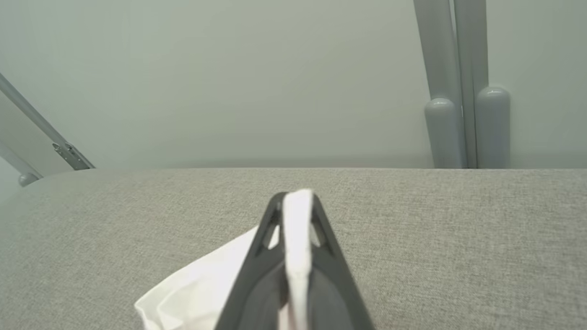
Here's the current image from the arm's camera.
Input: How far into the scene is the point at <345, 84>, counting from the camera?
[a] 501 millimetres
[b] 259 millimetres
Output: a
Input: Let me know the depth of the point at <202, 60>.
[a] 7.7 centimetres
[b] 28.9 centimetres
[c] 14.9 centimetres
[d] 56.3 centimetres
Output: d
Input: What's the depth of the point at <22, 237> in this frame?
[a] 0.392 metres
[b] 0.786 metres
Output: a
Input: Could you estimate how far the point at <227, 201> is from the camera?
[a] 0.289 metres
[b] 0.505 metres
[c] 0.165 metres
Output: a
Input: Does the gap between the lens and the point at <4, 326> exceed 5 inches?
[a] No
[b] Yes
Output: b
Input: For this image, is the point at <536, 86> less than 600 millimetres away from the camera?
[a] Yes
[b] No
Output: a
